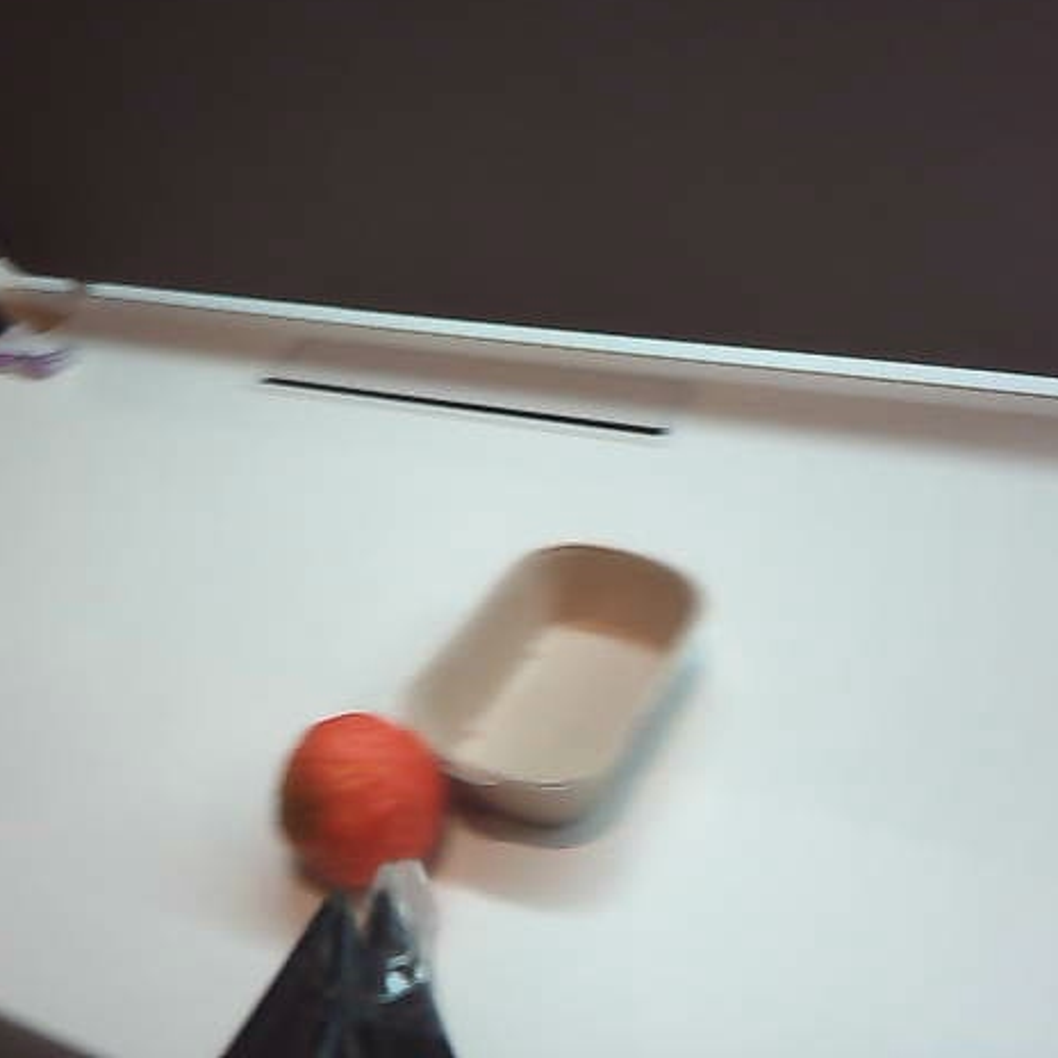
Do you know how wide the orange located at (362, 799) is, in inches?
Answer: 2.9
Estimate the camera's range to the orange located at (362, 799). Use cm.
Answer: 44.0
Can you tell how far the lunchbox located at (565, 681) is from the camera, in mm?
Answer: 579
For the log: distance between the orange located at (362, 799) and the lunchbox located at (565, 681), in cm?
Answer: 17.3
